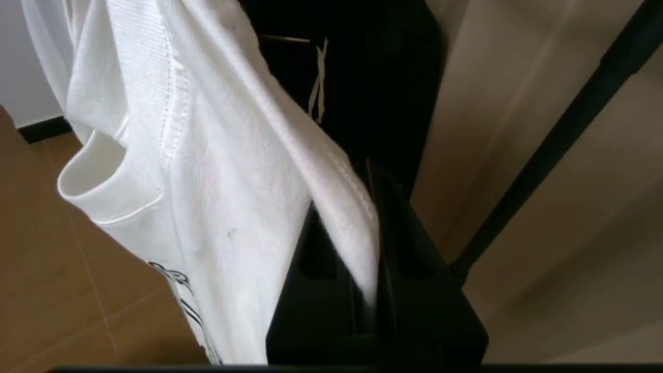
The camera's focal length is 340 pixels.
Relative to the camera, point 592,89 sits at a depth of 22.7 centimetres.
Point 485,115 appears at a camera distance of 55.7 centimetres.
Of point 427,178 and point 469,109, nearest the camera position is point 469,109.
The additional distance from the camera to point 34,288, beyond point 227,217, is 90.8 centimetres.
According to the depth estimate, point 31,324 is 100.4 centimetres from the camera.
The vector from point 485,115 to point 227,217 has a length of 52.4 centimetres.
